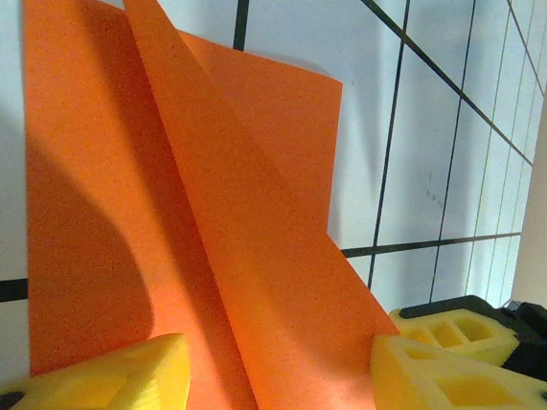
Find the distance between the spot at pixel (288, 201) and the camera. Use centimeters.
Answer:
I'd say 8.2 centimeters.
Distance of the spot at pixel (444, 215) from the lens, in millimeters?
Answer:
It's roughly 257 millimeters from the lens.
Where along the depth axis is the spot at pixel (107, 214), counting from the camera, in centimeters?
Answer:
Somewhere near 8.0 centimeters.
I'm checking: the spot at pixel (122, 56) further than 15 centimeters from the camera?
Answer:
Nope.
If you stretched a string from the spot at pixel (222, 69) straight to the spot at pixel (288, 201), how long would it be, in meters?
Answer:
Best guess: 0.041 meters.
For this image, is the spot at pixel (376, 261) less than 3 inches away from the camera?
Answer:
Nope.
